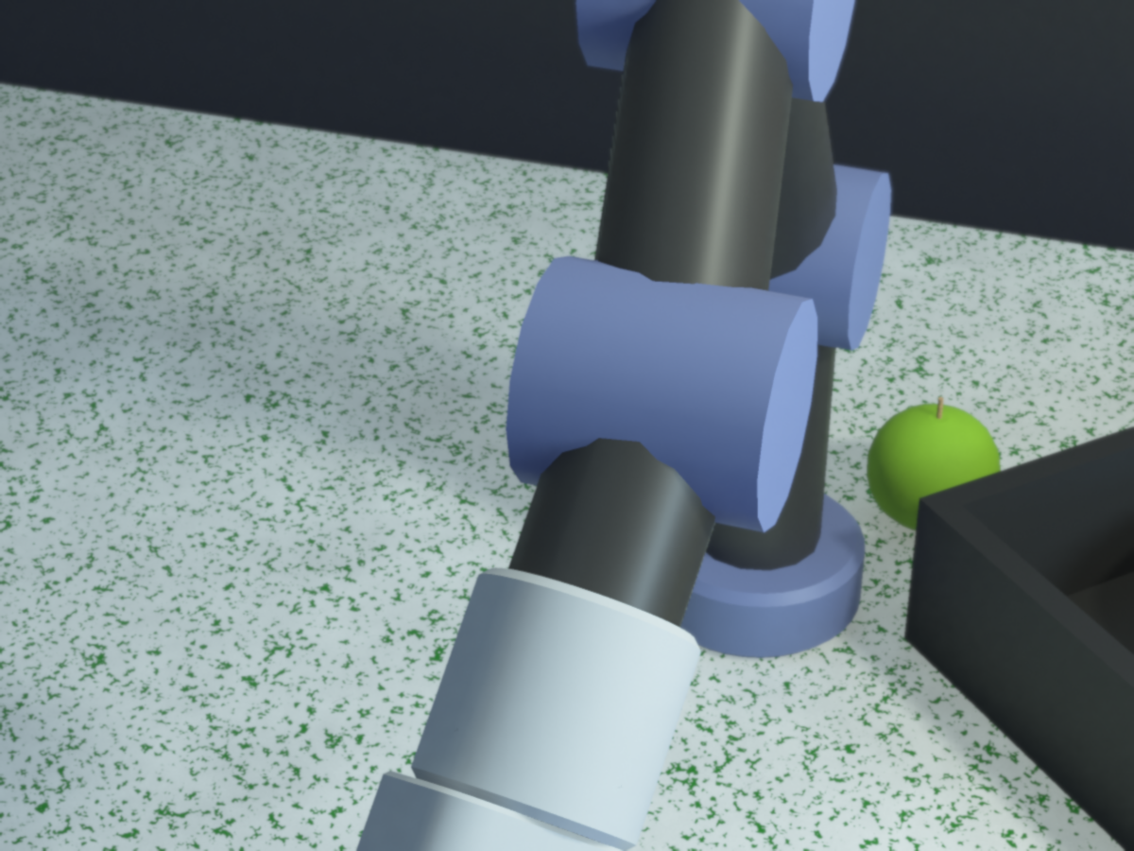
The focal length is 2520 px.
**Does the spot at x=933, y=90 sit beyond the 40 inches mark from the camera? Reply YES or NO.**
YES

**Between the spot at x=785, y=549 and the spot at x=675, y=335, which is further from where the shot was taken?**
the spot at x=785, y=549

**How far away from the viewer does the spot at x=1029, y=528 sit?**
approx. 42 inches

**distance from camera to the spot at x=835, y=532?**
approx. 43 inches

